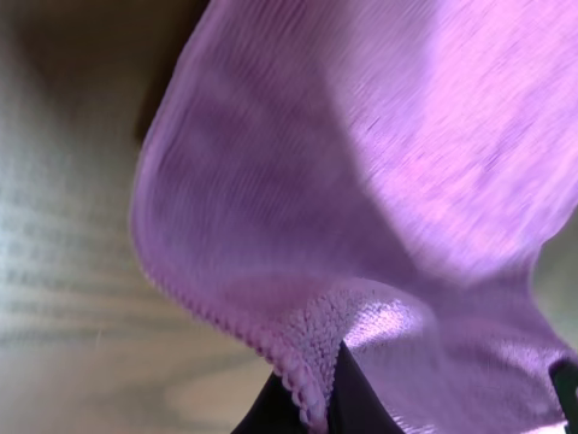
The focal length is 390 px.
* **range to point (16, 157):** 9.6 centimetres
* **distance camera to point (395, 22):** 12.4 centimetres
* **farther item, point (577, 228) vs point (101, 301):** point (577, 228)
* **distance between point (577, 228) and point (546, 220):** 8.7 centimetres
